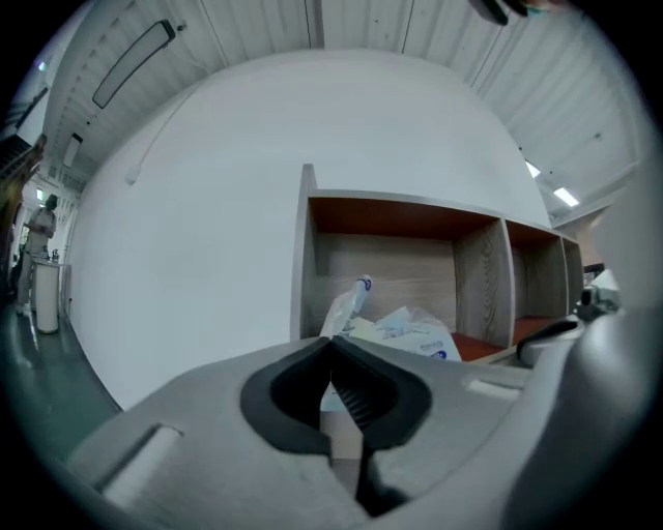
From the viewpoint of this photo, the surface at (303, 228) is 173 millimeters away.
Between the surface at (442, 322) and the surface at (443, 181), the lens is nearest to the surface at (442, 322).
The surface at (411, 178) has a depth from the camera of 340 millimeters.
Seen from the camera, the surface at (434, 135) lies at a depth of 369 millimeters.
The estimated depth of the surface at (426, 271) from the camera is 294 millimeters.
Relative to the camera, the surface at (215, 265) sits at a depth of 316 millimeters.
Straight-line distance, the surface at (426, 271) to the surface at (442, 322): 114 millimeters.
Measured point to point, the surface at (215, 265) and the surface at (434, 135) are 740 millimeters apart.
